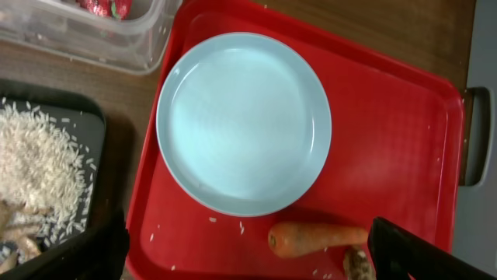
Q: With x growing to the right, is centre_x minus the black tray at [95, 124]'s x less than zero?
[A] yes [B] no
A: B
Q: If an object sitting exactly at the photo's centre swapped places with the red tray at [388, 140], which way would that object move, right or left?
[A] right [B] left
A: A
